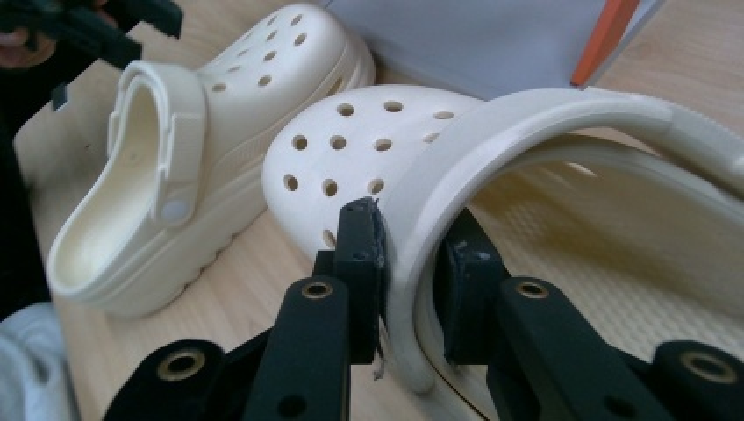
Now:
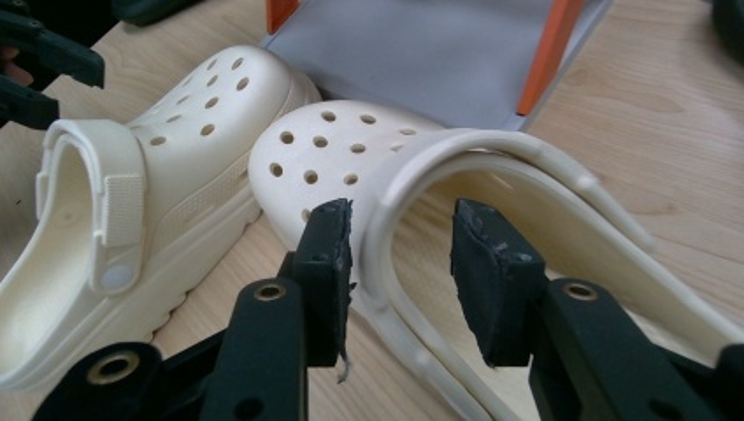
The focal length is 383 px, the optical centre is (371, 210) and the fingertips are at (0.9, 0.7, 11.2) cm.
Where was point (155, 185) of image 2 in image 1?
[214, 128]
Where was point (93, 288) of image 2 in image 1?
[154, 218]
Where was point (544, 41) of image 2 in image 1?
[607, 12]
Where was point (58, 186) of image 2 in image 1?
[128, 125]
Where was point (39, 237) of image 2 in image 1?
[108, 172]
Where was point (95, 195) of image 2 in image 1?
[162, 132]
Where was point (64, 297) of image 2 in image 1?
[127, 226]
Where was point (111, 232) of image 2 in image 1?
[173, 167]
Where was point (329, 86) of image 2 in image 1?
[381, 50]
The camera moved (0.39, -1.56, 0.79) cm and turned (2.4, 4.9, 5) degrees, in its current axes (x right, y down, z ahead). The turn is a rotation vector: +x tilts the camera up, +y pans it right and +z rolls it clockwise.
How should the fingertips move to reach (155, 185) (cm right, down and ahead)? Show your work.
Match in image 1: (214, 128)
Lens distortion: small
Corrected for the turn = (214, 128) rotated by (-2.4, -4.9, -5) degrees = (169, 158)
Parallax in y = 158 - 185 = -27 px
Pixels from centre = 158 - 210 = -52 px
Depth = (focal length * move down - pixels from centre * move ahead) / parallax = (383 * (-1.56) - (-52) * 0.79) / (-27) = (-597.48 - (-41.08)) / (-27) = -556.4 / (-27) = 20.6 cm
Right of the camera = (x - centre x) * depth / focal length = (155 - 371) * 20.6 / 383 = -11.6 cm
Down from the camera = (y - centre y) * depth / focal length = (185 - 210) * 20.6 / 383 = -1.3 cm
From the fingertips = (right, down, depth) - fingertips = (-11.6, -1.3, 20.6) - (0.9, 0.7, 11.2) = (-12.5, -2.0, 9.4) cm
Would closing now pinch that exact spot? no
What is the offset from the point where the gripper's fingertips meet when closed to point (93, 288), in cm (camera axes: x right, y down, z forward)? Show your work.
Match in image 1: (154, 218)
Lens distortion: small
Corrected for the turn = (154, 218) rotated by (-2.4, -4.9, -5) degrees = (110, 256)
Parallax in y = 256 - 288 = -32 px
Pixels from centre = 256 - 210 = 46 px
Depth = (focal length * move down - pixels from centre * move ahead) / parallax = (383 * (-1.56) - 46 * 0.79) / (-32) = (-597.48 - 36.34) / (-32) = -633.82 / (-32) = 19.8 cm
Right of the camera = (x - centre x) * depth / focal length = (93 - 371) * 19.8 / 383 = -14.4 cm
Down from the camera = (y - centre y) * depth / focal length = (288 - 210) * 19.8 / 383 = 4.0 cm
From the fingertips = (right, down, depth) - fingertips = (-14.4, 4.0, 19.8) - (0.9, 0.7, 11.2) = (-15.3, 3.3, 8.6) cm
Would closing now pinch that exact spot? no
